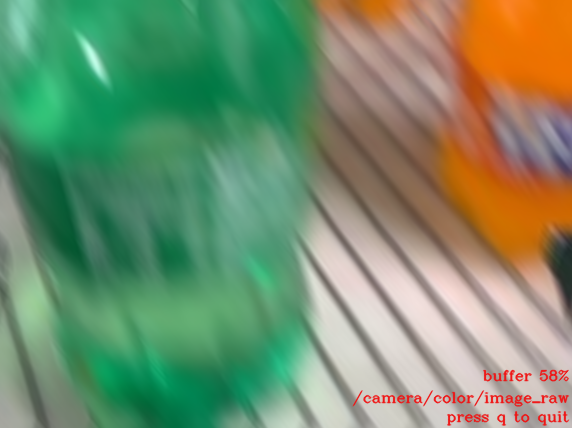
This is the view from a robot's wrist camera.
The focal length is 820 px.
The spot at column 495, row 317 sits 0.230 meters from the camera.
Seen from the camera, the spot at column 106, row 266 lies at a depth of 0.154 meters.
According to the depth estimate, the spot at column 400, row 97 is 0.298 meters from the camera.
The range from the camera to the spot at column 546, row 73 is 0.199 meters.
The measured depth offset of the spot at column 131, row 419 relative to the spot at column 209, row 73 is 0.065 meters.
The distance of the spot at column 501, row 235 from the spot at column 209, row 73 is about 0.131 meters.
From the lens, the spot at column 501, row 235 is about 0.237 meters away.
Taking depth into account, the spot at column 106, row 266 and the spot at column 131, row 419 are 0.059 meters apart.
